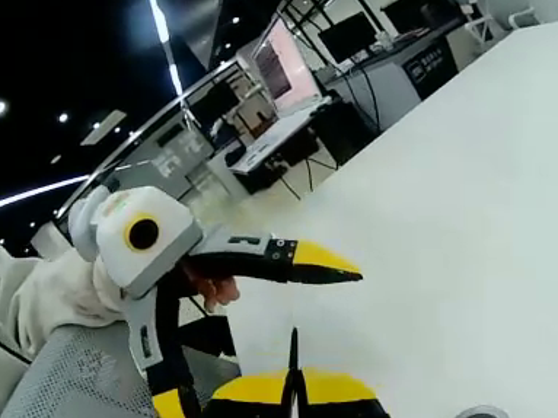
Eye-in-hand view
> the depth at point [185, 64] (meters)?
4.402 m.
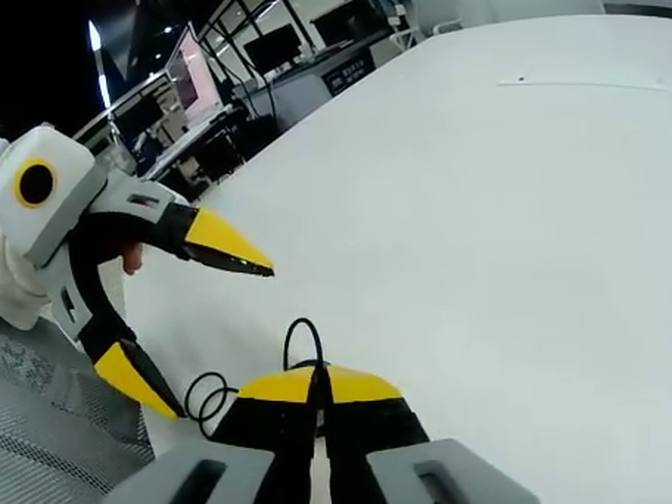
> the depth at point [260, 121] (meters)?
2.397 m.
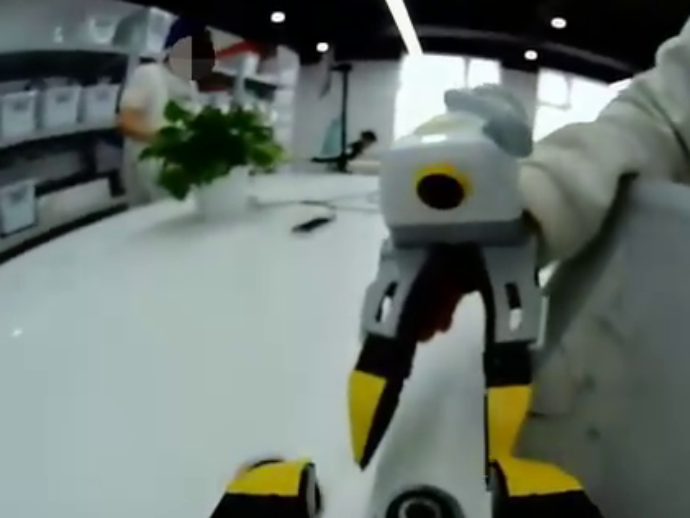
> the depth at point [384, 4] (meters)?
3.407 m.
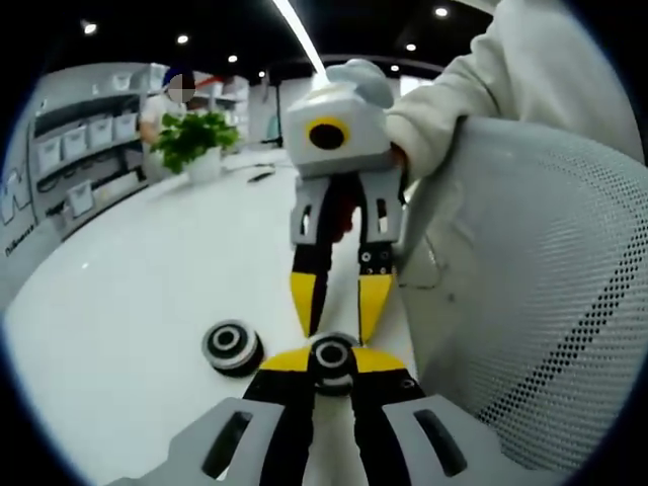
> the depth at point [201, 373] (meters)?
0.120 m.
